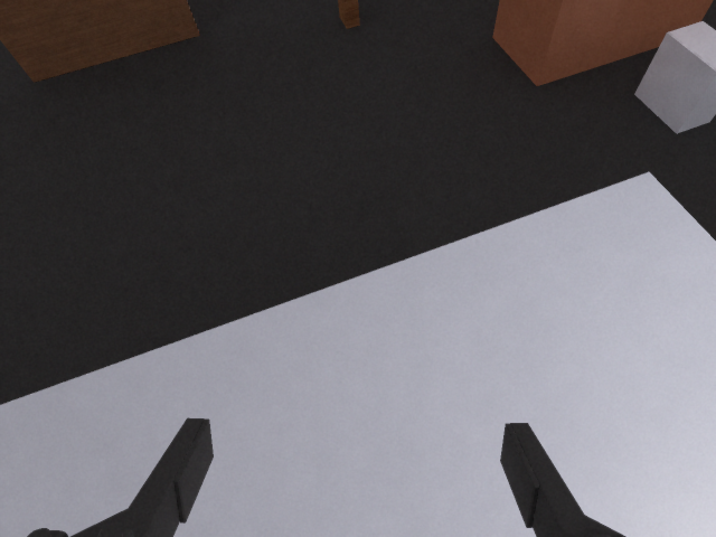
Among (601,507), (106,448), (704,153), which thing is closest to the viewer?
(601,507)

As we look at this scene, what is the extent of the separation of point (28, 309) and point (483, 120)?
1601mm

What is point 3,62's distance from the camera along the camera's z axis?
2.059 metres

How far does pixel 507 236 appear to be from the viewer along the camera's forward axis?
1.545 ft

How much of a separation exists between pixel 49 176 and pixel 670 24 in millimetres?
2328

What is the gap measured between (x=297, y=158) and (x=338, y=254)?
43.6 centimetres

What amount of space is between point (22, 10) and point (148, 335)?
4.610 feet

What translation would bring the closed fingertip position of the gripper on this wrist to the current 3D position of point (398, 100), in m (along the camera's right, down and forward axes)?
(0.154, -0.684, 1.599)

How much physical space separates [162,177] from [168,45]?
2.578ft

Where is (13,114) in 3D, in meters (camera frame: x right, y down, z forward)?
(-1.387, -0.620, 1.866)

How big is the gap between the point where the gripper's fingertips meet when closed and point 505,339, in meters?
0.307

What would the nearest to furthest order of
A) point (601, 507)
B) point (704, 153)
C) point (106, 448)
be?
point (601, 507), point (106, 448), point (704, 153)

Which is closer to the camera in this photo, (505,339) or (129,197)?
(505,339)

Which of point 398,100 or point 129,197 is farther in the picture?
point 398,100

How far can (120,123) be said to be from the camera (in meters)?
1.789

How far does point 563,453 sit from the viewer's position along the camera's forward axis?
364mm

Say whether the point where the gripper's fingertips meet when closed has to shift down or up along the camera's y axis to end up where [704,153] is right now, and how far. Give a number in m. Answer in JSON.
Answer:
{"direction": "up", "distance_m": 0.423}

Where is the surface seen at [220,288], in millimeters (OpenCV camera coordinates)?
(-408, 58, 1378)

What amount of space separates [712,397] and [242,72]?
1927 millimetres

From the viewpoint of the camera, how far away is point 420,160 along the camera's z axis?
157.6 cm

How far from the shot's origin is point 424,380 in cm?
40.2

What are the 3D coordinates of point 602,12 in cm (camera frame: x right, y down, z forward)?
(81.3, -85.0, 153.9)

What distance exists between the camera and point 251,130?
171.5cm

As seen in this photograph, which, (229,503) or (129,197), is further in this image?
(129,197)

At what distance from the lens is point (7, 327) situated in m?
1.364

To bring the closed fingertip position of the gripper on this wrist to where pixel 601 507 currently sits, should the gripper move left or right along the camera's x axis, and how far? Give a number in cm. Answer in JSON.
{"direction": "right", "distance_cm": 18.1}

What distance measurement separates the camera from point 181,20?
1.968 m
